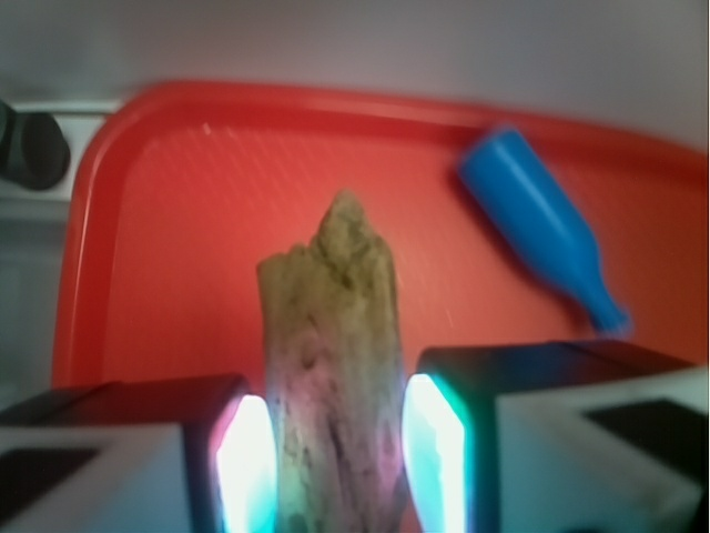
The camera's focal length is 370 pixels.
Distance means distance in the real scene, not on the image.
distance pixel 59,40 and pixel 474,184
7.9 in.
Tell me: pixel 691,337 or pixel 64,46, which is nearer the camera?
Pixel 64,46.
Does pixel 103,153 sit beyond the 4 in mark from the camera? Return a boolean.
True
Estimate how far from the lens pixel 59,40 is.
5.8 in.
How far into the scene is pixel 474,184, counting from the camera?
6.8 in.
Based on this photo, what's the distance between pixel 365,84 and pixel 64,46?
5.5 in.
